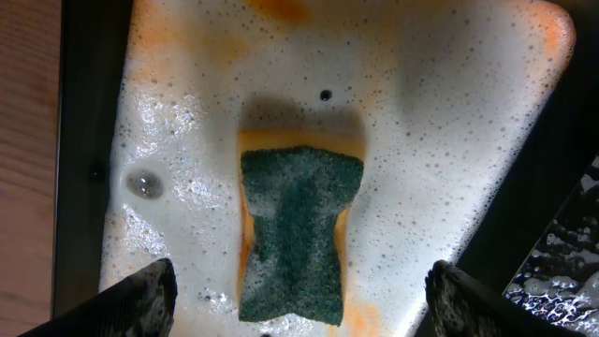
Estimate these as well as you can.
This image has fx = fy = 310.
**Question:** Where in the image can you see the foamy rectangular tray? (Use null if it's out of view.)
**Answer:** [82, 151]

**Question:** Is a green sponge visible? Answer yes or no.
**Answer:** Yes

